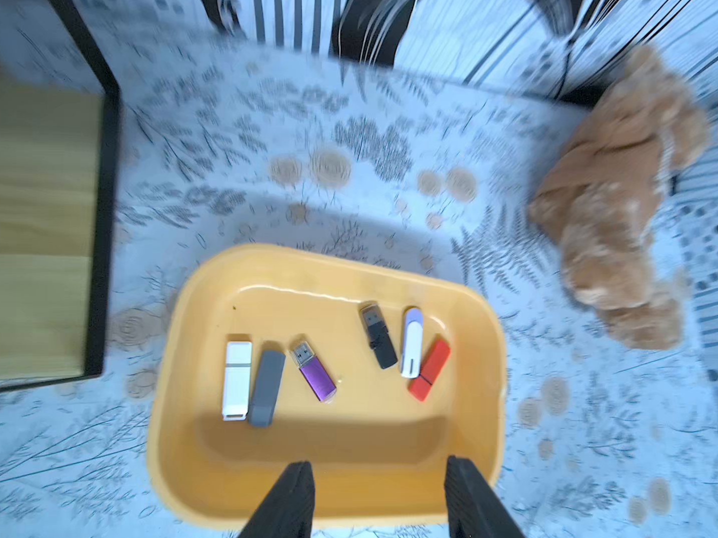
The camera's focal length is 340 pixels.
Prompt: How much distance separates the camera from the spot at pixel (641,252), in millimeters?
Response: Somewhere near 317 millimeters.

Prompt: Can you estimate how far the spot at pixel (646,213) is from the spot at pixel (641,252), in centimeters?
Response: 3.6 centimeters

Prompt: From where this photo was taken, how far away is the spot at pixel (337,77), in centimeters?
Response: 34.3 centimeters, roughly.

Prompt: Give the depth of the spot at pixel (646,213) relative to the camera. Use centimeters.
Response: Its depth is about 31.6 centimeters.

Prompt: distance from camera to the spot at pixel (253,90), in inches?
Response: The camera is 12.3 inches from the spot at pixel (253,90).

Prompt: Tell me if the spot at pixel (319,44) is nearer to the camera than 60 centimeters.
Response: yep

